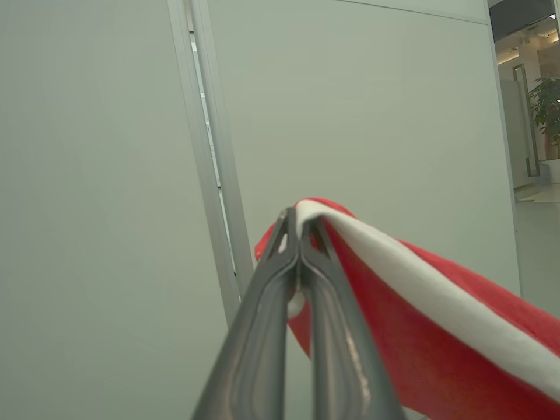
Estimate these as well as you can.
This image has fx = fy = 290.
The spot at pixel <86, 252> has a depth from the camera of 47.8 centimeters.
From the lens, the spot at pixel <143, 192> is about 51.0 centimeters away.
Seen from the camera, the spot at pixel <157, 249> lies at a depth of 51.9 centimeters.
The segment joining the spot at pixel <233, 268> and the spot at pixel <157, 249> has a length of 14.7 centimeters.
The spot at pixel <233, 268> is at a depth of 57.3 centimeters.
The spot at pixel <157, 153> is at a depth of 51.8 centimeters.
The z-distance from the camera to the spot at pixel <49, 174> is 45.7 centimeters.
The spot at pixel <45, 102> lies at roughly 45.4 centimeters from the camera.
